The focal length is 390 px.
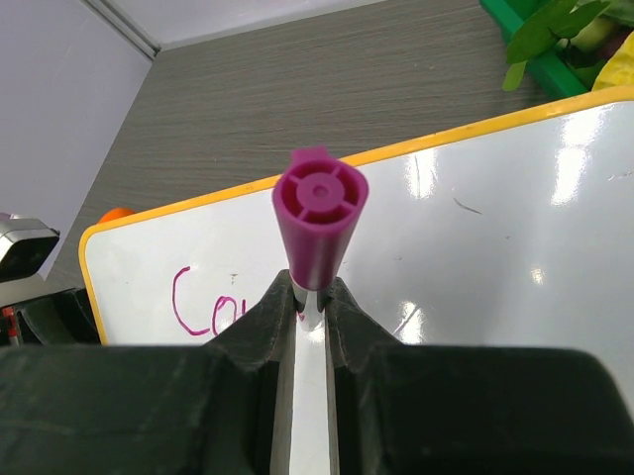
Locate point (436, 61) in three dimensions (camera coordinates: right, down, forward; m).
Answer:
(0.120, -0.178, 0.392)

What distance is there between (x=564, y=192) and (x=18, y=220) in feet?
1.085

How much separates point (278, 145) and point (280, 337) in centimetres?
39.8

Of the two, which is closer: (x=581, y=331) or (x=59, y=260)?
(x=581, y=331)

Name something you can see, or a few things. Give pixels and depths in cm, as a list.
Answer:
- purple marker (318,212): 5.9 cm

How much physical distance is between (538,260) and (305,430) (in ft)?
0.505

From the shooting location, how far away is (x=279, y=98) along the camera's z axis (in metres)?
0.492

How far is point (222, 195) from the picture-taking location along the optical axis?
212 mm

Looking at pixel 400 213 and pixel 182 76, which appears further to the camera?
pixel 182 76

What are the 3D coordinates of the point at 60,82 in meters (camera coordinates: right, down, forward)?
(-0.430, -0.258, 0.641)

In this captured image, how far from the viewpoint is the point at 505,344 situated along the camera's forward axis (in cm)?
16.9

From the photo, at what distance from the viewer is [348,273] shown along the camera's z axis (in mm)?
189

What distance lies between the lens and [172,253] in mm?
237

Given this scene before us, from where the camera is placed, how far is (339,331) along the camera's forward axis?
0.291 ft

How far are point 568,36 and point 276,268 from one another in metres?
0.242

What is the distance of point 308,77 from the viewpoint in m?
0.480

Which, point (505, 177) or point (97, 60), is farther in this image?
point (97, 60)

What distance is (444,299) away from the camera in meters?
0.172
